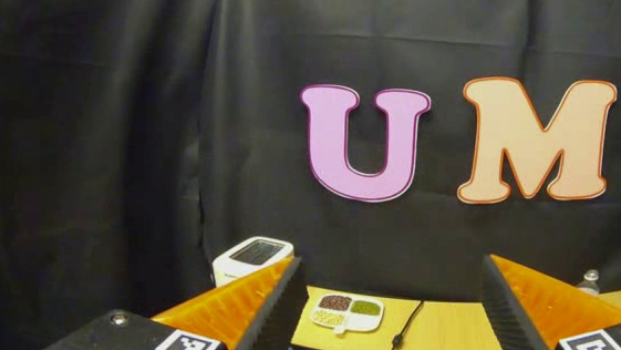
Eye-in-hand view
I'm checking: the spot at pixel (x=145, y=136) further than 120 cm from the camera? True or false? False.
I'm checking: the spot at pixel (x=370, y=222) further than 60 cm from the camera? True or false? True.
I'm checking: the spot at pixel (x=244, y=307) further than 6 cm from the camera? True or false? True.
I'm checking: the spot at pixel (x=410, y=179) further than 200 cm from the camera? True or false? False.
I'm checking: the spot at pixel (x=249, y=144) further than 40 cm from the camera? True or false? True.
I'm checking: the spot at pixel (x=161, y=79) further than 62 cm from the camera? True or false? True.
